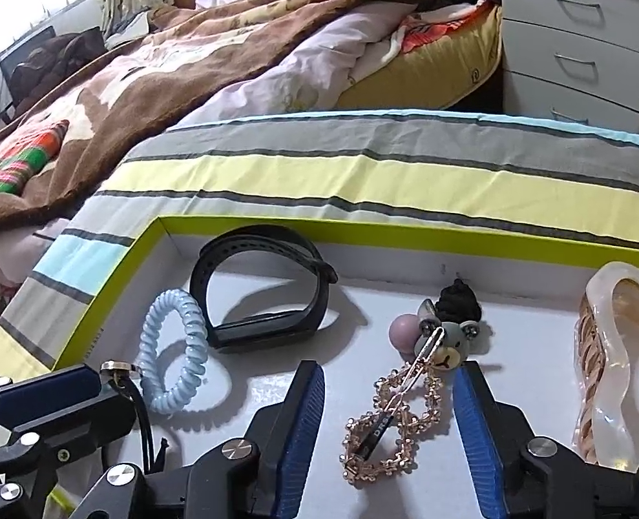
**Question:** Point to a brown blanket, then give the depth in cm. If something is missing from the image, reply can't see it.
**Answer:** [162, 85], 66 centimeters

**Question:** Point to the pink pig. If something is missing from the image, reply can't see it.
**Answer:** can't see it

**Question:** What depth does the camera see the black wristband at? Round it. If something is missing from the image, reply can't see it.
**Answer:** About 20 centimeters.

